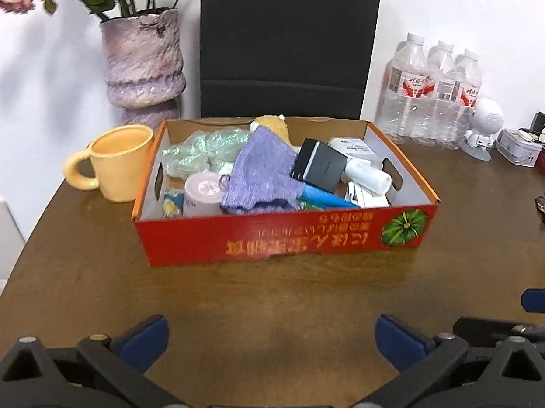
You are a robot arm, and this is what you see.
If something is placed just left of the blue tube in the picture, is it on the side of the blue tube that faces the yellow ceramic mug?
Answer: yes
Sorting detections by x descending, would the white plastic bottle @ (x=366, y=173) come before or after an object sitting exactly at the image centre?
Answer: before
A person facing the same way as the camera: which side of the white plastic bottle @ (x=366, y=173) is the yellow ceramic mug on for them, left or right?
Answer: left
